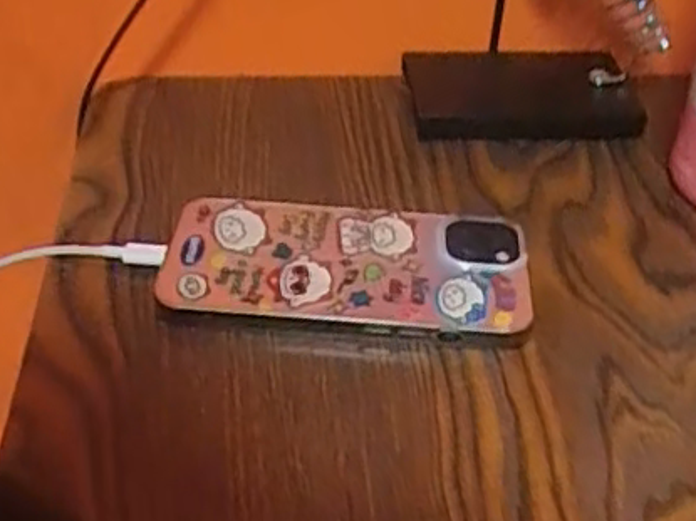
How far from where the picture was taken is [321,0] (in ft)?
1.87

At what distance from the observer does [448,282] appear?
355 mm

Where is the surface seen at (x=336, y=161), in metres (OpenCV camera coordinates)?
(-0.005, -0.041, 0.394)

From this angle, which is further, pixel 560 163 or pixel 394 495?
pixel 560 163

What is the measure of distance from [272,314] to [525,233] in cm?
10.9

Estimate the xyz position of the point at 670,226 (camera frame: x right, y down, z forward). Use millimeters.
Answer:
(138, -14, 406)

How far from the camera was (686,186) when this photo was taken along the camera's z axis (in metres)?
0.41

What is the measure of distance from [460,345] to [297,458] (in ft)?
0.24

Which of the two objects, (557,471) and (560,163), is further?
(560,163)

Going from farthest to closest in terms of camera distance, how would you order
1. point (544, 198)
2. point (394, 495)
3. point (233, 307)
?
point (544, 198), point (233, 307), point (394, 495)

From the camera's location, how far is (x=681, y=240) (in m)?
0.40

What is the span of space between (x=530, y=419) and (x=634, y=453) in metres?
0.04

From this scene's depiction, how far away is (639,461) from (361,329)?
0.348ft

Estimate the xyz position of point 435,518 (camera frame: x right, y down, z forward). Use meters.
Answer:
(0.027, 0.080, 0.293)

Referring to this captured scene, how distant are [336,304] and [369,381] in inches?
1.37

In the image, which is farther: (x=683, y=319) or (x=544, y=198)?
(x=544, y=198)

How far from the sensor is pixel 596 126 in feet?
1.46

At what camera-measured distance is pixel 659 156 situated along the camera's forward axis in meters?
0.44

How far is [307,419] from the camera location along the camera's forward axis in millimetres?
321

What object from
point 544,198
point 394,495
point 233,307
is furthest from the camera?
point 544,198

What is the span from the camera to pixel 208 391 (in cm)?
33.6

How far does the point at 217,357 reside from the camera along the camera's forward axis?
345 millimetres

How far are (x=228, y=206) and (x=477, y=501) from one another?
0.16m
